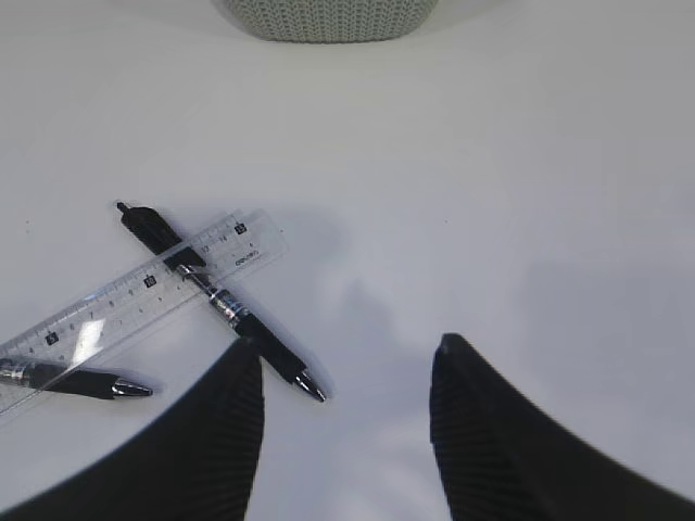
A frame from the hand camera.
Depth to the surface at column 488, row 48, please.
323 mm

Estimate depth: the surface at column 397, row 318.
261 mm

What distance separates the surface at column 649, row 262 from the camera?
272 mm

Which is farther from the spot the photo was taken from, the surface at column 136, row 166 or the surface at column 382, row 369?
The surface at column 136, row 166

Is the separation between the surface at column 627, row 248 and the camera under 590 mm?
Yes

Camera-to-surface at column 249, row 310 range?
255 mm

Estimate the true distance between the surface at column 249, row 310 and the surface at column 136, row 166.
108 mm

